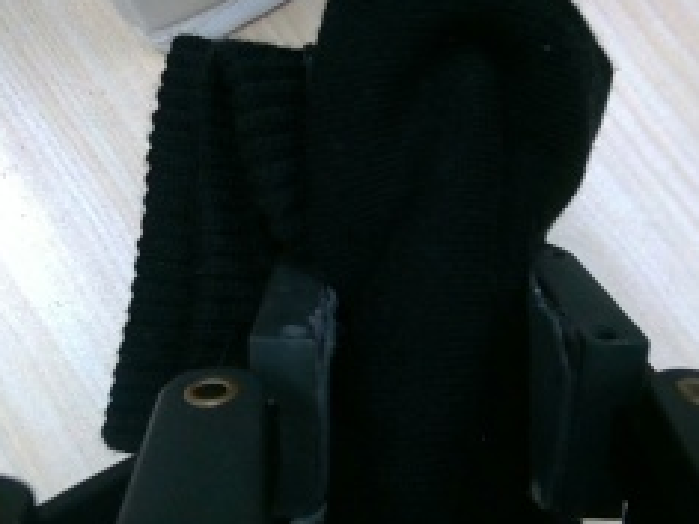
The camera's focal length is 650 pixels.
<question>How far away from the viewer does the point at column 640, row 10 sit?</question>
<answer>Its depth is about 22.3 centimeters.</answer>
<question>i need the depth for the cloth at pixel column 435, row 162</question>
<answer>8.9 centimeters from the camera.</answer>
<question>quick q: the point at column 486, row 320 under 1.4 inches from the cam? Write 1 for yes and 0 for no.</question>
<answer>0</answer>
